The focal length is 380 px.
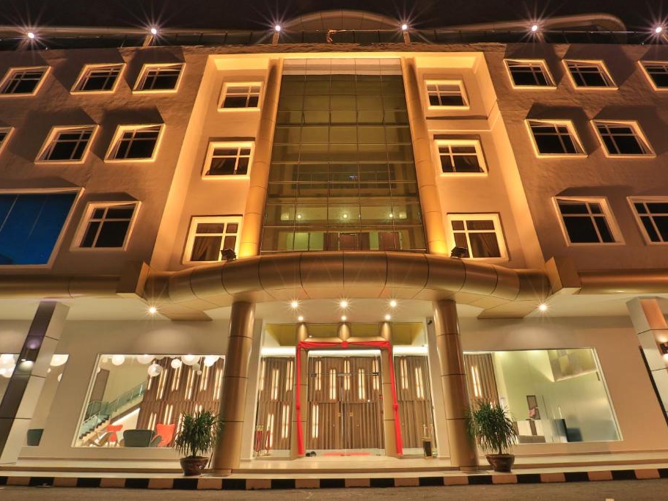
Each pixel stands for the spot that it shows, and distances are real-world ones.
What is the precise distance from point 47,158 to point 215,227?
741 cm

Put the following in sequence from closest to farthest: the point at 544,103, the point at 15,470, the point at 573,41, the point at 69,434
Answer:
1. the point at 15,470
2. the point at 69,434
3. the point at 544,103
4. the point at 573,41

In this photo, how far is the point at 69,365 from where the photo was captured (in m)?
13.5

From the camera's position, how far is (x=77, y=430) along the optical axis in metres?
12.7

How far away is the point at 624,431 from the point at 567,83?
1416 centimetres

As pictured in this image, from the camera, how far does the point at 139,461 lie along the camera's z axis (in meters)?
12.2

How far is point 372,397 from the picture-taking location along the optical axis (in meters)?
15.4

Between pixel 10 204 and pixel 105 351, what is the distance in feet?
20.6

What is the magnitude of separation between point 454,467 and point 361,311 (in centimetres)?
534

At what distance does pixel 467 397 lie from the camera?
10428 mm

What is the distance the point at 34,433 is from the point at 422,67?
2155 centimetres

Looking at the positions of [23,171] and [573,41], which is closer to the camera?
[23,171]

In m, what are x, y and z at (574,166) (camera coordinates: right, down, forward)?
(8.97, -3.11, 13.81)

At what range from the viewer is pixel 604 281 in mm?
10914

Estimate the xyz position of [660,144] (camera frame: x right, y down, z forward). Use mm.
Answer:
(12735, -4120, 14364)

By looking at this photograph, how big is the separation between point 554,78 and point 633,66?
12.7 ft

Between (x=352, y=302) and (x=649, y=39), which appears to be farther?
(x=649, y=39)

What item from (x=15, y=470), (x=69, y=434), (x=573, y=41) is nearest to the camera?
(x=15, y=470)

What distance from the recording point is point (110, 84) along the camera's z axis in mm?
17425

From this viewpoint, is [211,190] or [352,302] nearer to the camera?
[352,302]

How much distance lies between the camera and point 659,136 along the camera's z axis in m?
14.6

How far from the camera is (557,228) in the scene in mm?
12306

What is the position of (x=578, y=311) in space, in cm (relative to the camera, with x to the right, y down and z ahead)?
(858, 213, 1297)
